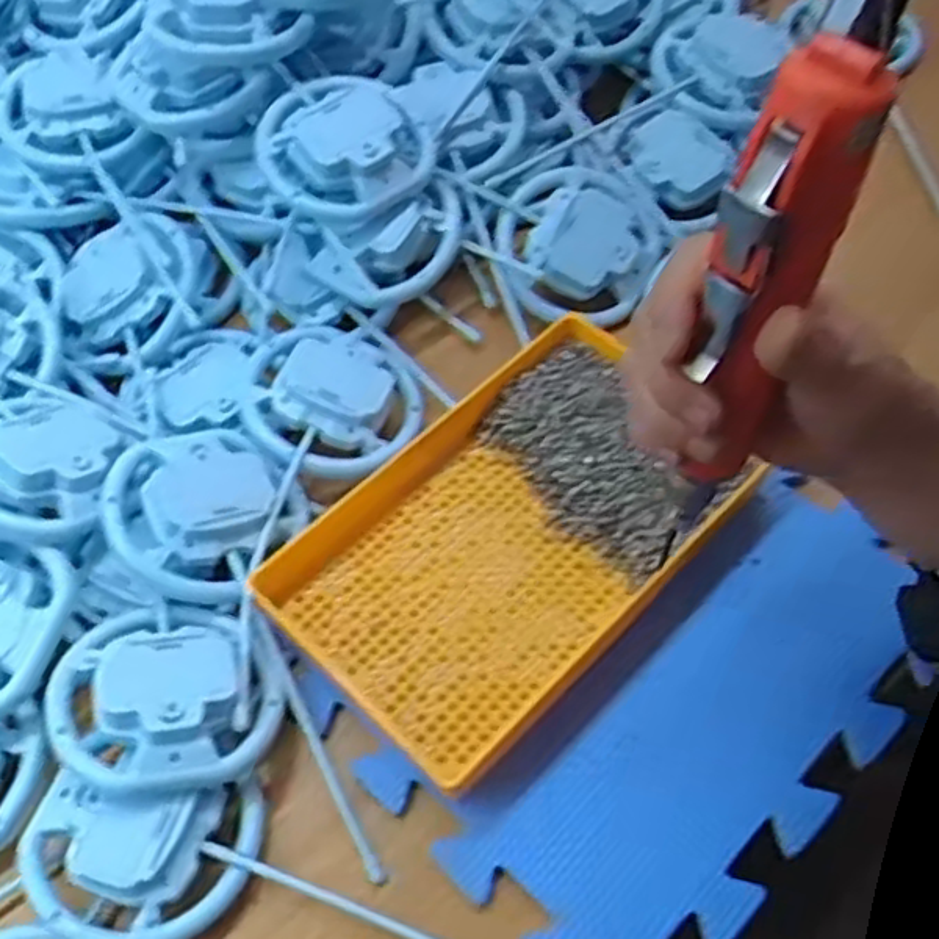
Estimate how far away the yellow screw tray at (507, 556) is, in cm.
51.3
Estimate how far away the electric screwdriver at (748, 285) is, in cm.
33.8
